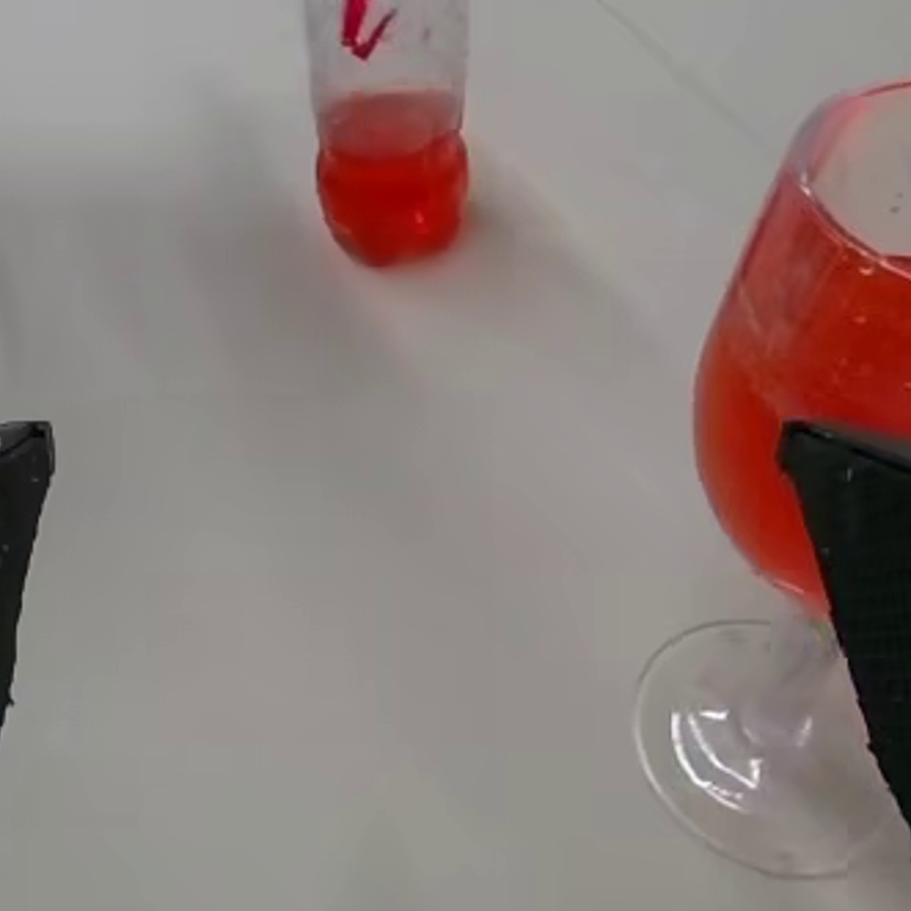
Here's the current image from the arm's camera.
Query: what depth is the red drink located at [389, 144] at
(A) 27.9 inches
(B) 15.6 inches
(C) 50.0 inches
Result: B
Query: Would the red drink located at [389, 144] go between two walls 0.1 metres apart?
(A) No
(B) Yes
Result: B
